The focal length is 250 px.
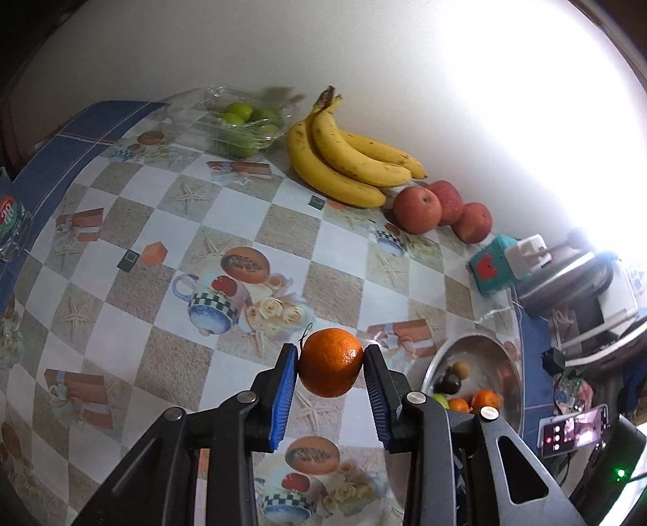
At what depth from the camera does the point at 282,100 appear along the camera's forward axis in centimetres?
33.6

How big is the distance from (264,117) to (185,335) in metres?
0.332

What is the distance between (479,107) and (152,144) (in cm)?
54.5

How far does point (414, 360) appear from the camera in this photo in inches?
10.76

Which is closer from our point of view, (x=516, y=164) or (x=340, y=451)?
(x=340, y=451)

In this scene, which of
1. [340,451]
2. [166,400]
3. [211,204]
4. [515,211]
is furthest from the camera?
[515,211]

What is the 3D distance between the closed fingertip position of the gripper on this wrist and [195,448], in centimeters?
8.5

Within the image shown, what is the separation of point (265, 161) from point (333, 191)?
0.379ft

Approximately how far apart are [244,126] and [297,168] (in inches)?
3.99

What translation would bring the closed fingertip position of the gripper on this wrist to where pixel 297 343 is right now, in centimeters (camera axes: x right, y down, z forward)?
(-2.9, 2.2, 10.5)

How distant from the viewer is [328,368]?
0.110 meters

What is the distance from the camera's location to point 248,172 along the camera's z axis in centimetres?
30.4

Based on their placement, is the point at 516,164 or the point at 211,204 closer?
the point at 211,204

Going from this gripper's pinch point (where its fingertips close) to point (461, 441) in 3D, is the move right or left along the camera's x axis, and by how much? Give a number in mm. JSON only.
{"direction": "right", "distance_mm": 44}

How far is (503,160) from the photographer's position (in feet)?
1.161

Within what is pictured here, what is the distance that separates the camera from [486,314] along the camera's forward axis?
1.173 feet

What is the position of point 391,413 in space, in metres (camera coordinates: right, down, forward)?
(0.020, 0.041, 0.070)

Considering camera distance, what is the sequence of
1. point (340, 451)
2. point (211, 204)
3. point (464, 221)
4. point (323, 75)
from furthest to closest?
point (464, 221), point (323, 75), point (211, 204), point (340, 451)

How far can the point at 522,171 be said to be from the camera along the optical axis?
0.356m

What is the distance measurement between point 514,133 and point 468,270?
291mm

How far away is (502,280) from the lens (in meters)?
0.332

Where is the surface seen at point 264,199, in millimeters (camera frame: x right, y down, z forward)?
(-79, -107, 291)

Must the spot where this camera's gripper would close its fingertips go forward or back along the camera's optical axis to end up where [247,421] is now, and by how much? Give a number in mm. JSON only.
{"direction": "back", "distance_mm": 63}

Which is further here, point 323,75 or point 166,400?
point 323,75

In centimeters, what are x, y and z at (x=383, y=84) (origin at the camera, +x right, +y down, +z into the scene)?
(9.0, -32.4, 29.8)

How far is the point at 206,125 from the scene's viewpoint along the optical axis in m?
0.261

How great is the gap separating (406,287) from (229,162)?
0.300 m
